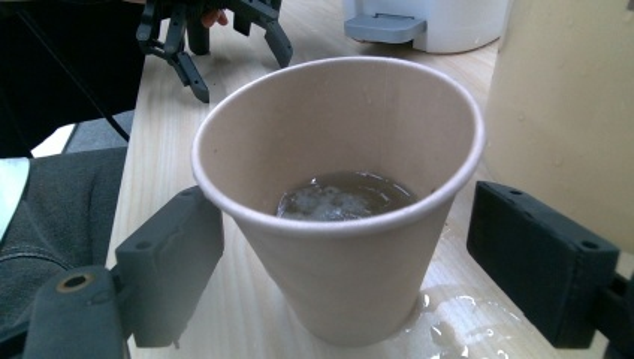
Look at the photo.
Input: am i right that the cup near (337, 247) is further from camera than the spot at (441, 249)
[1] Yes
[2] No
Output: [2] No
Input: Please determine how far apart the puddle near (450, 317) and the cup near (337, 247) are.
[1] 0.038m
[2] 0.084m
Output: [2] 0.084m
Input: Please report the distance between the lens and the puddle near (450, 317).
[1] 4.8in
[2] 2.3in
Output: [1] 4.8in
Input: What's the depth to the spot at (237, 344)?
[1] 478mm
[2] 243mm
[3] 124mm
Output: [3] 124mm
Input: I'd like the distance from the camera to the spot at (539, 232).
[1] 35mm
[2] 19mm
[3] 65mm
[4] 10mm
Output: [3] 65mm
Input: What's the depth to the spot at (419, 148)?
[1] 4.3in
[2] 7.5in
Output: [1] 4.3in
